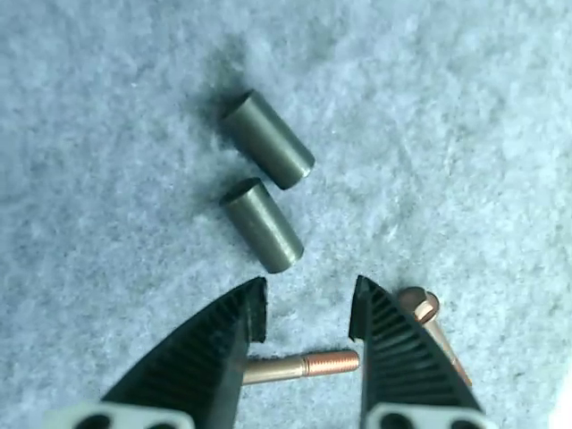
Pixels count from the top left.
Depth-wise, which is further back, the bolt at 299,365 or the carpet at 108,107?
the bolt
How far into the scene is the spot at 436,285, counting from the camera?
19.8 cm
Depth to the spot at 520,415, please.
24.5 cm
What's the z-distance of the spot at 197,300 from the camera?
16.3 cm
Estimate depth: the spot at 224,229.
15.9 cm
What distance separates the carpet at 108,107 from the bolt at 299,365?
12.8 cm
